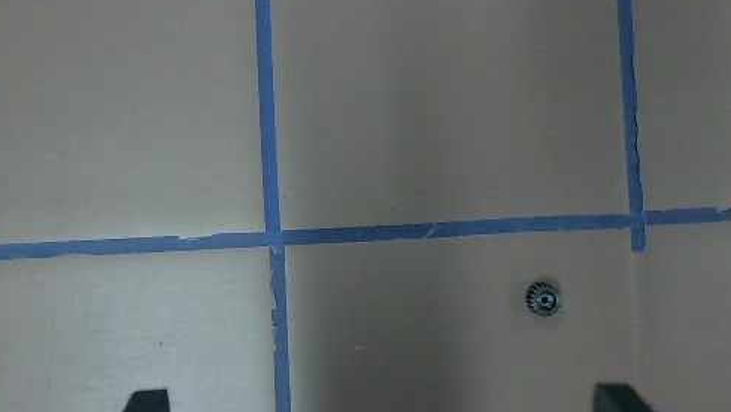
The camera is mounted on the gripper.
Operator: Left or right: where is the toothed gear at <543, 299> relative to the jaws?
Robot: Right.
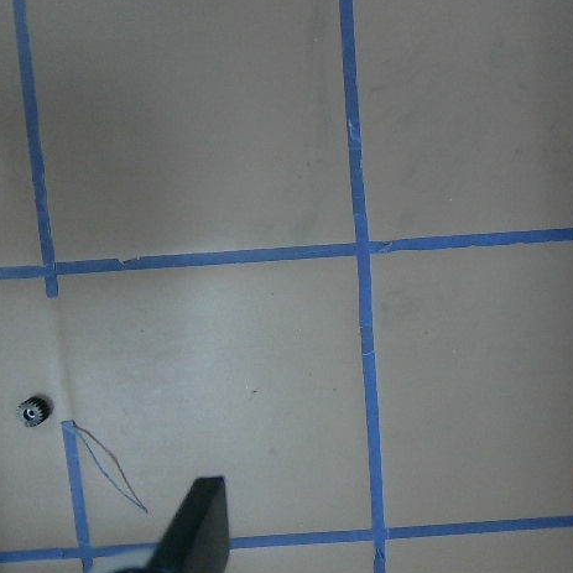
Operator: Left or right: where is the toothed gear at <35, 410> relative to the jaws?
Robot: Left.
